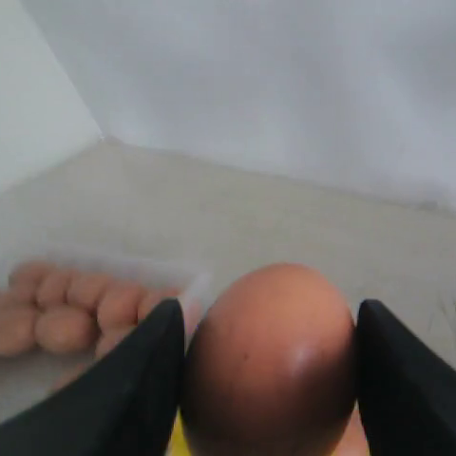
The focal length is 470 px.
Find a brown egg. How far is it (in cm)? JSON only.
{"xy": [269, 372], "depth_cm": 9.9}
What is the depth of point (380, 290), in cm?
37.2
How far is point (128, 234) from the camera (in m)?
0.616
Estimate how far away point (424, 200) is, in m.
0.436
